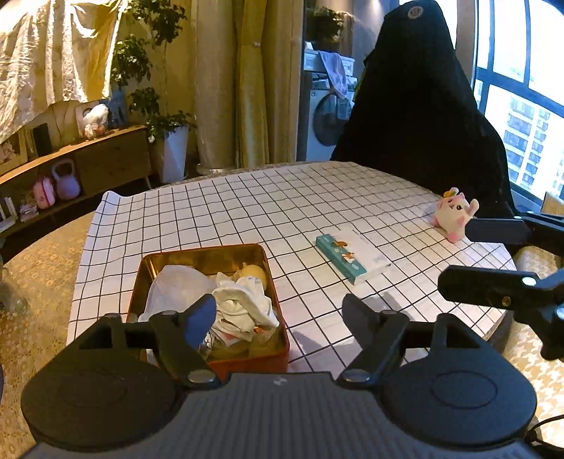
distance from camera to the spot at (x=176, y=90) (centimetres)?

The camera is 158.4 cm from the spot at (x=176, y=90).

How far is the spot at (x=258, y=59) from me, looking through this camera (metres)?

It's about 1.435 m away.

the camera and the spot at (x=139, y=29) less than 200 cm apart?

Yep

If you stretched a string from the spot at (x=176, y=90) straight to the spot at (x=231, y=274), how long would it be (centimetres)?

Around 174.4 cm.

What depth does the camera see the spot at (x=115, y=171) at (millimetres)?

1412 mm.

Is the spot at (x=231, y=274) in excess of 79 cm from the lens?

Nope

